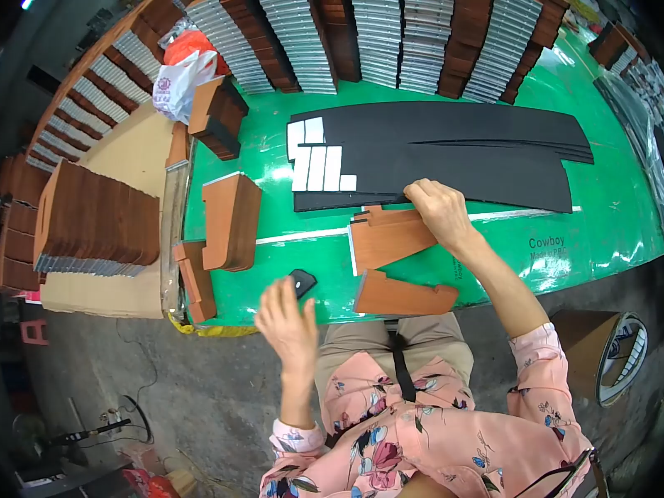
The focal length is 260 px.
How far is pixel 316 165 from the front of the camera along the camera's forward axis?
0.433m

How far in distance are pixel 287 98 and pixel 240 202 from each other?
12.00 inches

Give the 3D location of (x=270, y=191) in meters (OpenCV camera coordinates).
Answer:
(-0.115, -0.109, 0.467)

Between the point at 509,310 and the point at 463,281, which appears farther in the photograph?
the point at 463,281

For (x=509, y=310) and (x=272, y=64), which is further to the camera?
(x=272, y=64)

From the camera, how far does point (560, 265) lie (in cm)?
34.8

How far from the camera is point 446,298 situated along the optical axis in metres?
0.360

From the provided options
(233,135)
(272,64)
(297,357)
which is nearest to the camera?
(297,357)

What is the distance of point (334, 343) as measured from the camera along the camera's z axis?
21.38 inches

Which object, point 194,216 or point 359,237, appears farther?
point 194,216

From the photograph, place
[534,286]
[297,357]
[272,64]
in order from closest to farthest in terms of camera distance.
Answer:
1. [297,357]
2. [534,286]
3. [272,64]

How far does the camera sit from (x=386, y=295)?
0.368 m

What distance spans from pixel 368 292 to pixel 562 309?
123.8cm

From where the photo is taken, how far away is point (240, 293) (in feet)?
1.480

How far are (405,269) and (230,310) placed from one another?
1.071 ft

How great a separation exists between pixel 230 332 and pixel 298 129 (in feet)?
2.910

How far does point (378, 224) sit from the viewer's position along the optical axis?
0.387 metres

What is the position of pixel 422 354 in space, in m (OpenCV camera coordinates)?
(0.186, 0.216, 0.468)

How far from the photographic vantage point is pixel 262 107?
1.701ft

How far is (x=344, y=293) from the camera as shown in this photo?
0.425 m

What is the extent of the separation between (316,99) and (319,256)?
353 millimetres

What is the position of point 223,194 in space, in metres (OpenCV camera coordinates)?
(-0.177, -0.090, 0.384)

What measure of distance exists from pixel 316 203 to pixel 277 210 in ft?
0.266
